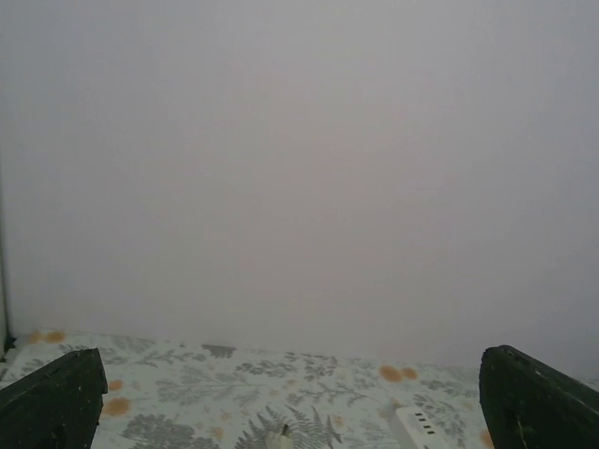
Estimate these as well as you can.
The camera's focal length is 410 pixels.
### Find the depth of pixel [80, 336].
25.1 in.

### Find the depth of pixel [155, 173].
21.7 in.

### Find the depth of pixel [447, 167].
23.9 in.

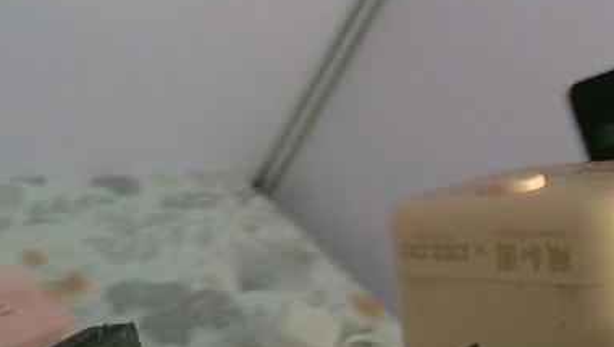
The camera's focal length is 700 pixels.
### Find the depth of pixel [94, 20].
26.7 in.

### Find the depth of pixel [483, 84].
32.7 in.

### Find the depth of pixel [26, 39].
25.6 in.

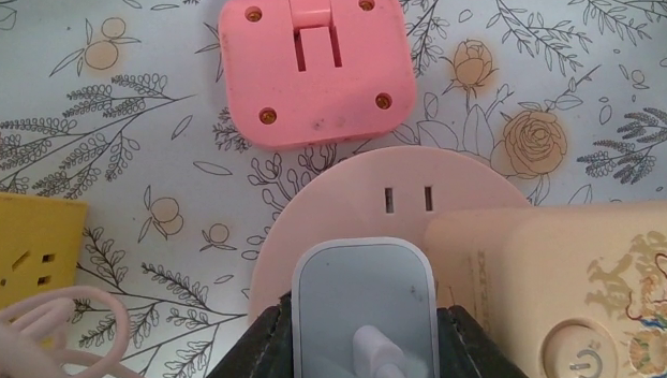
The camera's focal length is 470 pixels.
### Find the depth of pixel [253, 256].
6.6 in.

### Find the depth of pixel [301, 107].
6.2 in.

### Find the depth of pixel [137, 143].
6.6 in.

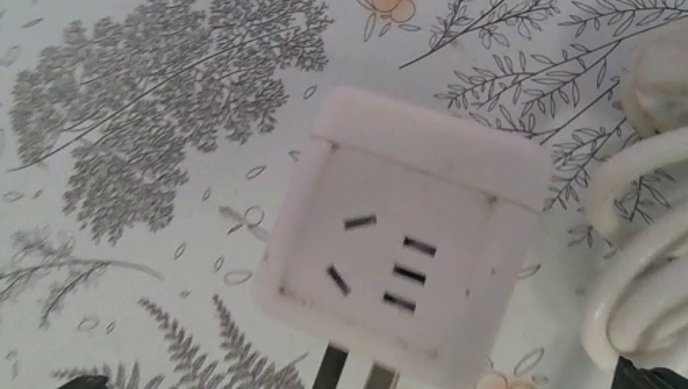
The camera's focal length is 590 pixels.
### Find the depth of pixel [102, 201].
8.5 in.

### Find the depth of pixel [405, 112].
5.2 in.

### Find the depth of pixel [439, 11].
7.6 in.

